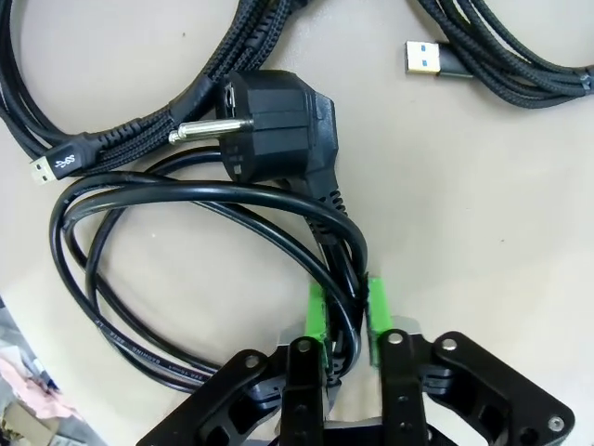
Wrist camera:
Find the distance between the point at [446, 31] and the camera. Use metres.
0.098 metres
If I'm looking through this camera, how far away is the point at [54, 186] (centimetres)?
14.6 centimetres
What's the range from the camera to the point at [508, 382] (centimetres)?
7.7 centimetres
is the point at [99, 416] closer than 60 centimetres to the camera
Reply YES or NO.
YES
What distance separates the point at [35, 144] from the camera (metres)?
0.119 metres
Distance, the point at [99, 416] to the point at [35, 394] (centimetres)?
214.3 centimetres
